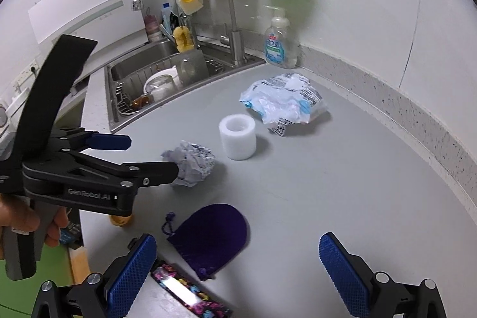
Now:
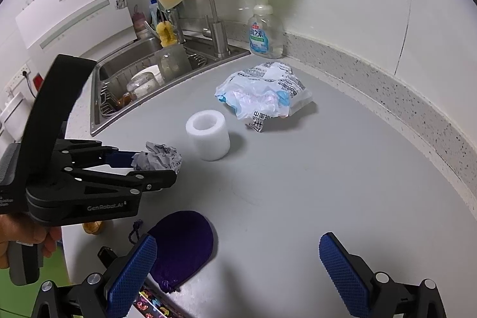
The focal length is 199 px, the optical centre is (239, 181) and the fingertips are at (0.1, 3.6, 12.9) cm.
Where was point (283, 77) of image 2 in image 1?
[303, 87]
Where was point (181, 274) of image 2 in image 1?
[216, 262]
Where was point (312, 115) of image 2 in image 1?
[327, 123]
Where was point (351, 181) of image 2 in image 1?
[362, 184]
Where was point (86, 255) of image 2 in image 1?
[109, 248]
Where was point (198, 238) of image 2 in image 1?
[231, 229]
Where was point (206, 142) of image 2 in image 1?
[237, 143]
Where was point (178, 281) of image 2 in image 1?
[214, 268]
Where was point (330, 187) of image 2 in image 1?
[345, 188]
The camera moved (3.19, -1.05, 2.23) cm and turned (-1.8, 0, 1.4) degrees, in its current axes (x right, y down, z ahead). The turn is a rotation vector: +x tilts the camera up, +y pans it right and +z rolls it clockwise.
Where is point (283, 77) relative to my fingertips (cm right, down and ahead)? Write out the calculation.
In image 1: (303, 87)
Lens distortion: too large to triangulate
Estimated depth ~ 22.3 cm
Right of the camera ~ 5.6 cm
Down from the camera ~ -13.2 cm
From the fingertips = (right, down, depth) - fingertips = (5.6, -13.2, 22.3) - (0.1, 3.6, 12.9) = (5.5, -16.8, 9.4) cm
Is that point where the fingertips would close? no
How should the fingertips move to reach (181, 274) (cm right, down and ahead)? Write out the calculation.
In image 1: (216, 262)
Lens distortion: too large to triangulate
Estimated depth ~ 15.5 cm
Right of the camera ~ -5.1 cm
Down from the camera ~ 8.2 cm
From the fingertips = (right, down, depth) - fingertips = (-5.1, 8.2, 15.5) - (0.1, 3.6, 12.9) = (-5.2, 4.6, 2.6) cm
Is that point where the fingertips would close? no
